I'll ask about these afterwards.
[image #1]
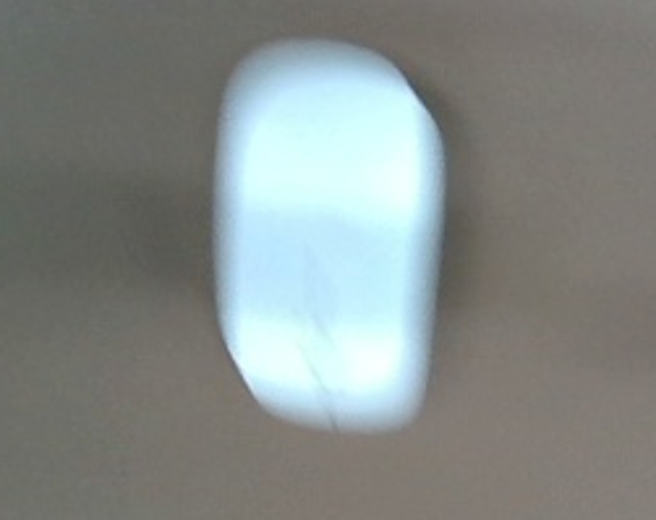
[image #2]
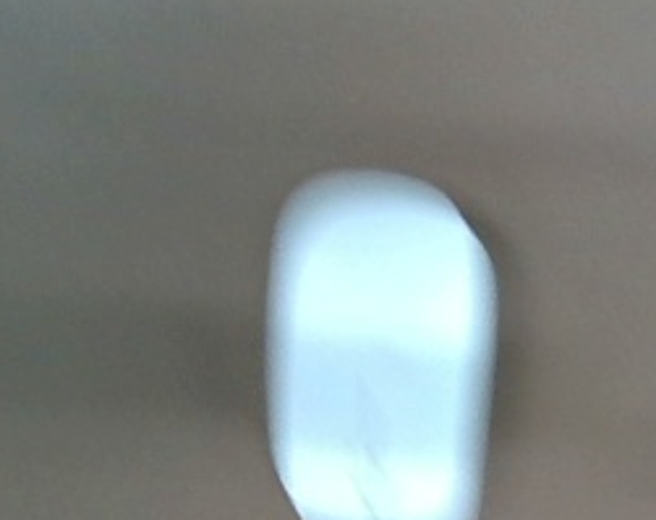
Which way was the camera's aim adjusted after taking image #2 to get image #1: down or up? down
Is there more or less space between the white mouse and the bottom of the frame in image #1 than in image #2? more
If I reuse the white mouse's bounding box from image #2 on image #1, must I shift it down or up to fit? up
